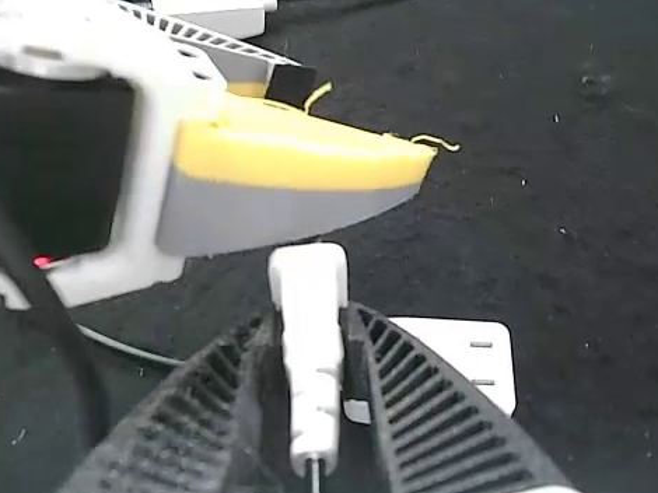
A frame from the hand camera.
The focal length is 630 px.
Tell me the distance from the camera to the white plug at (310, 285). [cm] 12.8 centimeters.
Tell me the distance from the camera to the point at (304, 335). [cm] 12.3 centimeters.
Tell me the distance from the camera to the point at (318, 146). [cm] 10.7 centimeters.
